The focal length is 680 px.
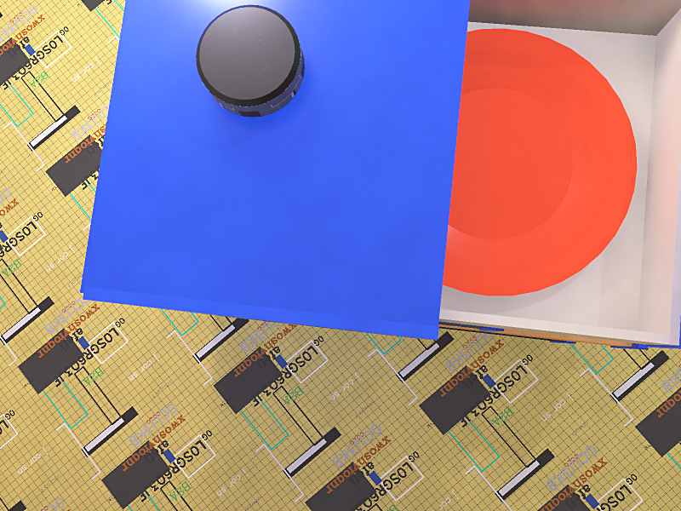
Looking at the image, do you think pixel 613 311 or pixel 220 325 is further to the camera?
pixel 220 325

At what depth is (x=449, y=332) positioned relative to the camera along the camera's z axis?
960mm

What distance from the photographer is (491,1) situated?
62.5 centimetres

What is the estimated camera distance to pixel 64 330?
1.000 m

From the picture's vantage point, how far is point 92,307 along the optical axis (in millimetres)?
1001

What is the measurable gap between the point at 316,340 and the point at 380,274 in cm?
44.6

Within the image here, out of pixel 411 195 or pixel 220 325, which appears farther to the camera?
pixel 220 325

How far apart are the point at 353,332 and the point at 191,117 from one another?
480 millimetres

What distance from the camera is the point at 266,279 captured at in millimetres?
550

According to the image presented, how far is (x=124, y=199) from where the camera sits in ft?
1.861

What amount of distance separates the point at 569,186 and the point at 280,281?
0.964ft

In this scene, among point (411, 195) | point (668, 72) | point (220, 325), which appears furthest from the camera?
point (220, 325)

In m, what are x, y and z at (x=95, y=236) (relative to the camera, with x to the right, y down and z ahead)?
(-0.205, -0.016, 0.565)

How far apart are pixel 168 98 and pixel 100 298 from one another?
0.583 ft

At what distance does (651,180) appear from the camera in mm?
627

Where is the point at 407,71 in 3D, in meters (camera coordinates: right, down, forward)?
(0.056, -0.154, 0.563)

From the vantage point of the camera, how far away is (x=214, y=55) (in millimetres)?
539

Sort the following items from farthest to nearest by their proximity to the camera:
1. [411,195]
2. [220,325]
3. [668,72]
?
1. [220,325]
2. [668,72]
3. [411,195]

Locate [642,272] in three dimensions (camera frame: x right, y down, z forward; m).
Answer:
(0.280, 0.015, 0.627)

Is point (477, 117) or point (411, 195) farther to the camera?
point (477, 117)

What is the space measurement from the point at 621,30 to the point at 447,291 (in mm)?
304

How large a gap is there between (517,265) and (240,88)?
0.296 m

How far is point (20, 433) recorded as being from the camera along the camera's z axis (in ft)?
3.237
